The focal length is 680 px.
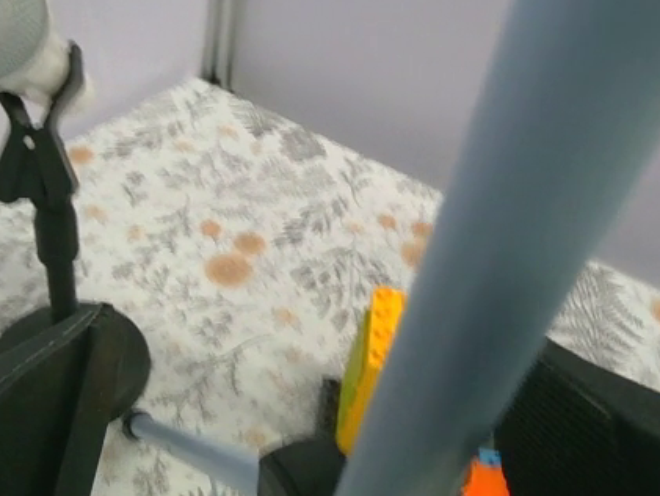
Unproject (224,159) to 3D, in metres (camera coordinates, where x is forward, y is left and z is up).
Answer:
(0.695, 0.109, 0.092)

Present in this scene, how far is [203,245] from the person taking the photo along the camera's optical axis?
590mm

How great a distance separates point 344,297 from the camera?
57.6cm

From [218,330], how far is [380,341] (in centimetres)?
16.9

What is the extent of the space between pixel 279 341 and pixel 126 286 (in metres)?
0.13

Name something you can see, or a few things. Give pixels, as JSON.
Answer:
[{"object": "black round-based holder", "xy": [130, 360]}]

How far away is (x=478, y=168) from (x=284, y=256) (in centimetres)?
52.1

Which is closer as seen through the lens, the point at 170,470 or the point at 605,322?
the point at 170,470

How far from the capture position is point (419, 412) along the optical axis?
104 millimetres

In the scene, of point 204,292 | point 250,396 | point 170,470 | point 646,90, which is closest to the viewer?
point 646,90

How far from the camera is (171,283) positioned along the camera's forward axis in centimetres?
55.1

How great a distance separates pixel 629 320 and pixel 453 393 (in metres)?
0.58

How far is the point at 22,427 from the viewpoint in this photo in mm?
98

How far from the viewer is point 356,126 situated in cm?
81.2

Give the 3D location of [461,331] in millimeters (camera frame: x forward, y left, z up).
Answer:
(93, -18, -11)

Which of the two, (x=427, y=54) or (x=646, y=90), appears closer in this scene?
(x=646, y=90)

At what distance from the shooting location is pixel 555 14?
2.78 inches

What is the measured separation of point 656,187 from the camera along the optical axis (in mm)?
684
